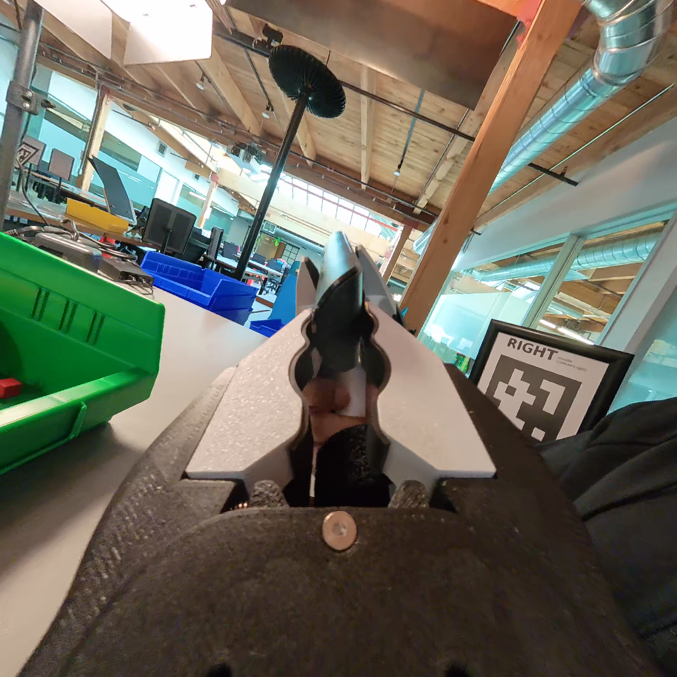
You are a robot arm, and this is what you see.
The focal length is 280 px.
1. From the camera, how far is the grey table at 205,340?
48.0 cm.
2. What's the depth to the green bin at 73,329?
22.3 cm.
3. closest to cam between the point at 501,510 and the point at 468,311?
The point at 501,510.
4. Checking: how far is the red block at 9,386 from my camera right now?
20.2 cm.
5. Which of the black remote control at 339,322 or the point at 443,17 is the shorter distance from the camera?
The black remote control at 339,322.
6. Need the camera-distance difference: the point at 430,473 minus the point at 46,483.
-10.1 cm.
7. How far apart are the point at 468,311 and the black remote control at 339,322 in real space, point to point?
484.2 cm.
